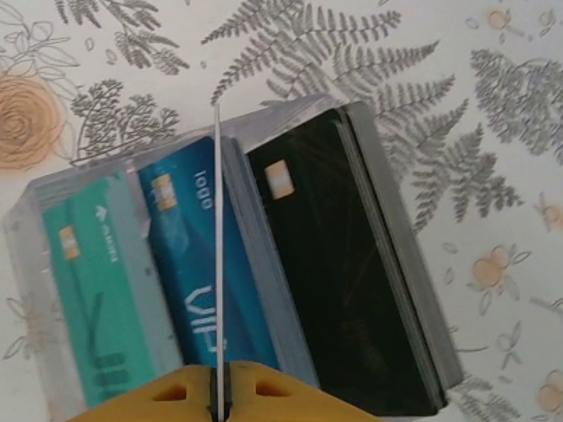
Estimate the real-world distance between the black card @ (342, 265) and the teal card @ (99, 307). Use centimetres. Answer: 7.9 centimetres
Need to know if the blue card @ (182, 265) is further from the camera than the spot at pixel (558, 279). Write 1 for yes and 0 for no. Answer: 0
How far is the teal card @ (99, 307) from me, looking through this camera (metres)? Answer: 0.174 metres
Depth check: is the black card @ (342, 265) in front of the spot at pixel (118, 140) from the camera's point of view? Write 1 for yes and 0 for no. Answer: 1
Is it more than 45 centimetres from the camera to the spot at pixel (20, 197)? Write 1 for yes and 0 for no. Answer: 0
